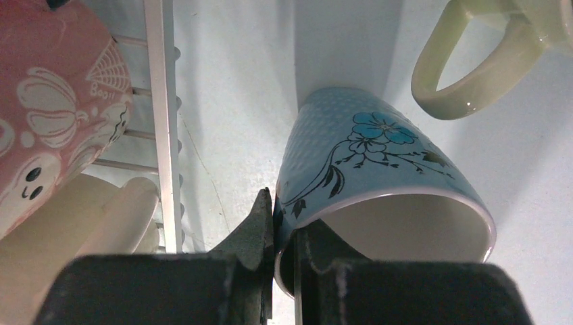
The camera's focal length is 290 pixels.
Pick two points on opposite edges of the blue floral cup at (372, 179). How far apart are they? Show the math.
True size ≈ 6.5 cm
Opposite edges: (276, 196), (454, 166)
Size in the image = sqrt((454 - 276)^2 + (196 - 166)^2) = 181 px
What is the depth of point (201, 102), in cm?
18.9
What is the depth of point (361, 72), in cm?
17.5
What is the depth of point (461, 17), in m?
0.14
